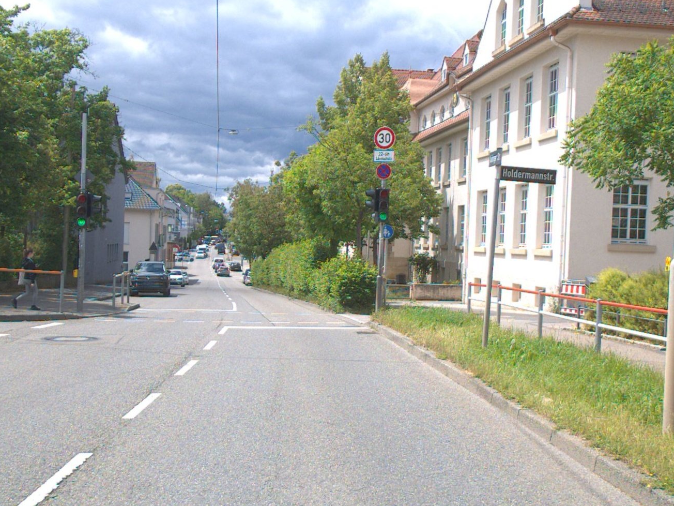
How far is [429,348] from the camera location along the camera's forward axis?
13531 mm

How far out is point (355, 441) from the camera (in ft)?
23.4

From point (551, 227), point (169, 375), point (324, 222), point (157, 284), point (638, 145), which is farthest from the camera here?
point (157, 284)

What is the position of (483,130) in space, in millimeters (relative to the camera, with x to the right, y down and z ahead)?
(6583, -5272, 37867)

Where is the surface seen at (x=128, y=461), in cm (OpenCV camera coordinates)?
(-162, 155, 644)

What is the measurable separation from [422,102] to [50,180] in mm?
32289

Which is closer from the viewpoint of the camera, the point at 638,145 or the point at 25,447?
the point at 25,447

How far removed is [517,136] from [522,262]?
4.81m

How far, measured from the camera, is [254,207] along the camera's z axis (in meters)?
63.7

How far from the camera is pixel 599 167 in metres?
15.9

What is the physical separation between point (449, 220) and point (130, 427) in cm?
4925

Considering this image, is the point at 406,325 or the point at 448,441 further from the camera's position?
the point at 406,325

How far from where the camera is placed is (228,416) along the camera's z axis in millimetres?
8153

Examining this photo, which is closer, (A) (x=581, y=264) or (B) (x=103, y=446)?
(B) (x=103, y=446)

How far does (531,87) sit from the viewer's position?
32.8 metres

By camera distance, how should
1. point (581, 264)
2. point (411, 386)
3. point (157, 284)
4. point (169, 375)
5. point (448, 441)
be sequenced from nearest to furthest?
1. point (448, 441)
2. point (411, 386)
3. point (169, 375)
4. point (581, 264)
5. point (157, 284)

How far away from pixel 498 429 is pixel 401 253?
56596mm

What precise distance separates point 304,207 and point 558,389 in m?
25.4

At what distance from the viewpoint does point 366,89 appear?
164 ft

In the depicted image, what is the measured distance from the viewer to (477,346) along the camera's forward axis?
12151 millimetres

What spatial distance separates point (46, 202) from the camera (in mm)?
39536

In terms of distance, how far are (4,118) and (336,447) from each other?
2240cm

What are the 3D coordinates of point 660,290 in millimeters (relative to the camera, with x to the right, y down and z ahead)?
(6043, 664, 15692)
